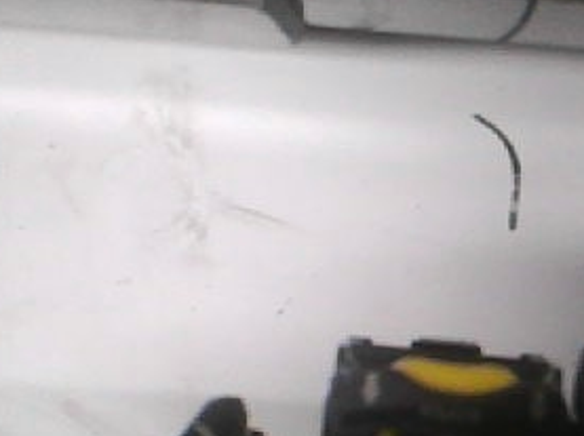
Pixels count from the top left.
[INFO] the point at (485, 361) depth (from camera): 10.8 cm
[INFO] point-to-point distance the point at (488, 331)–the point at (22, 274): 10.5 cm
[INFO] the point at (235, 64) / the point at (114, 24) distance: 2.9 cm
[INFO] estimated depth of the point at (216, 287): 23.8 cm
[INFO] direct distance the point at (216, 287)–the point at (338, 276): 2.8 cm
